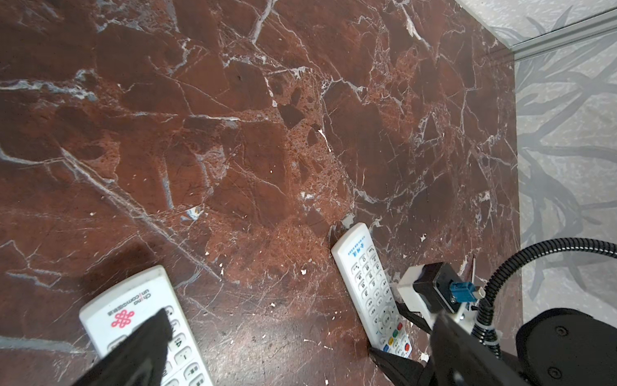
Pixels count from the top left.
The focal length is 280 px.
Order the surface at (423, 180) and the surface at (64, 283) by distance to the camera: which is closest? the surface at (64, 283)
Quick one: depth of the surface at (148, 167)? (in meters) 0.199 metres
At what distance from the camera does the surface at (57, 8) appear? (in meters) 0.165 metres
Which object has the greater depth, the surface at (73, 120) or the surface at (285, 1)? the surface at (285, 1)
how far is it the surface at (566, 121) to the surface at (285, 1)
(in meters) 0.734 metres
